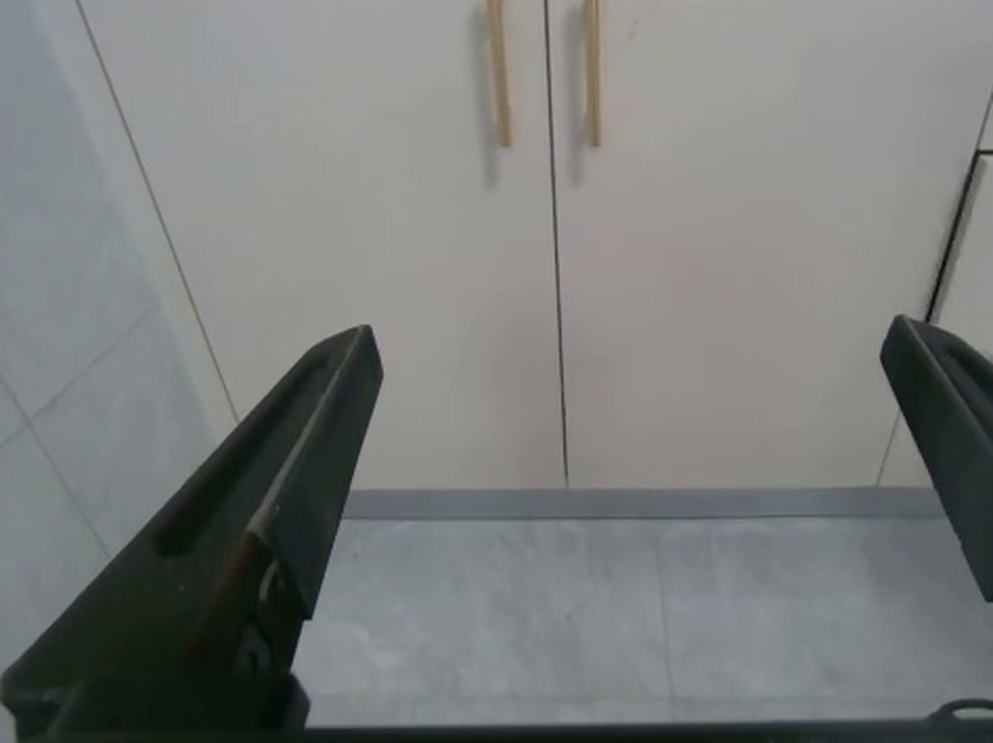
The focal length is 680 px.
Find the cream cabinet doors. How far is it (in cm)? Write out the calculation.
Location: (543, 239)
Edge pixels: (174, 244), (553, 228)
Size in the image = √((553 − 174)² + (244 − 228)²) = 379 px
Actual size ≈ 38.4 cm
Depth = focal length × actual size / size in the image = 680 × 38.4 / 379 = 68.9 cm
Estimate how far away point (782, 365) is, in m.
0.782
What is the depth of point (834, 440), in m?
0.848
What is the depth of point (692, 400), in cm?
81.1
